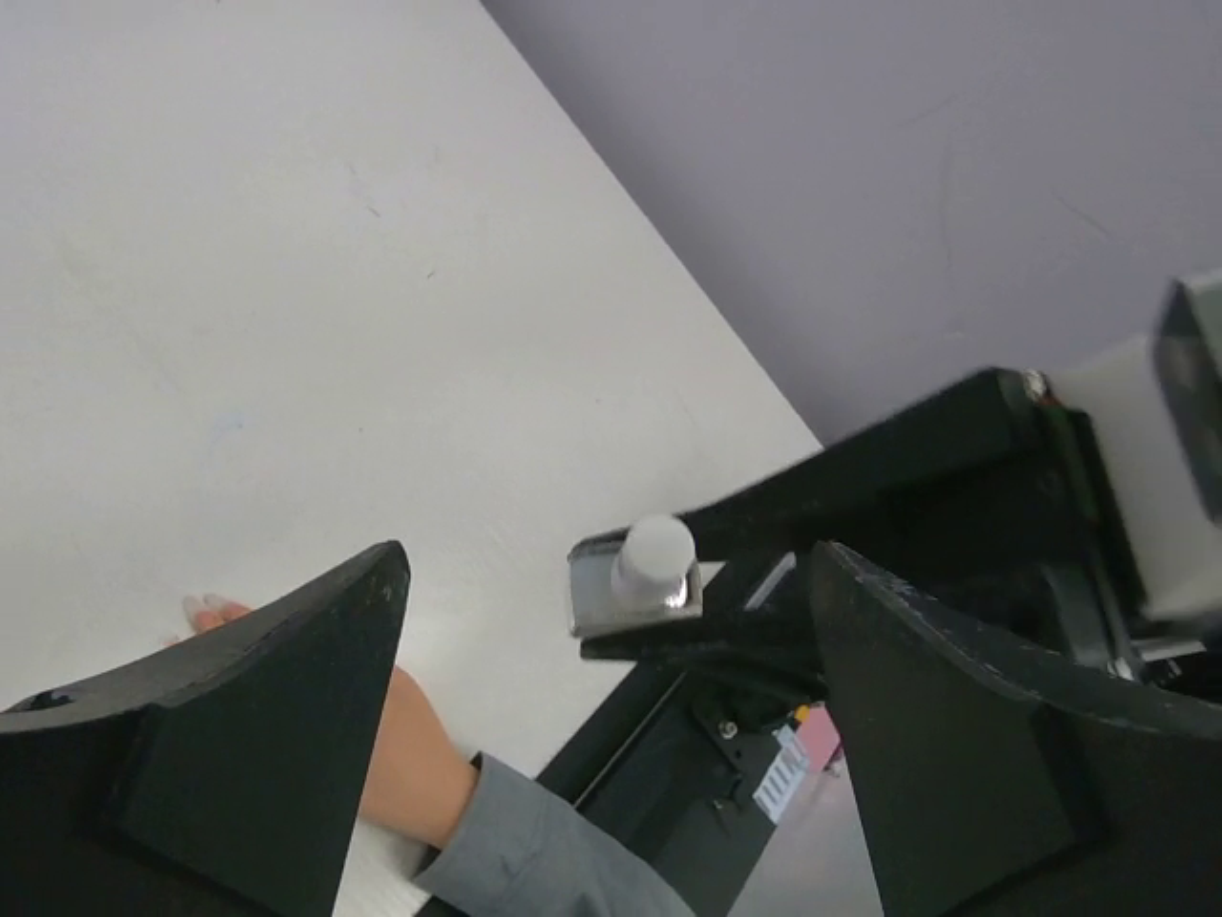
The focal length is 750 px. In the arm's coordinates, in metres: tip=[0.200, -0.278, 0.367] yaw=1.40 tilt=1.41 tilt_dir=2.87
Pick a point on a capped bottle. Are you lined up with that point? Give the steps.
Capped bottle: at (646, 570)
Going straight down, the gripper lands at: (280, 758)
Error right in the image ~ 0.020 m
Error up in the image ~ 0.007 m
Image right, in the arm's axes = (cos(yaw), sin(yaw)) = (cos(1.40), sin(1.40)) = (0.170, 0.985)
Image up, in the arm's axes = (-sin(yaw), cos(yaw)) = (-0.985, 0.170)
Move = error right * image right + error up * image up = 0.020 * (0.170, 0.985) + 0.007 * (-0.985, 0.170) = (-0.003, 0.021) m
Goal = tip + move = (0.200, -0.278) + (-0.003, 0.021) = (0.197, -0.257) m
Distance to move = sqrt((-0.003)**2 + 0.021**2) = 0.021 m
Lined up (within 0.02 m)? 0.021 >= 0.02, so no
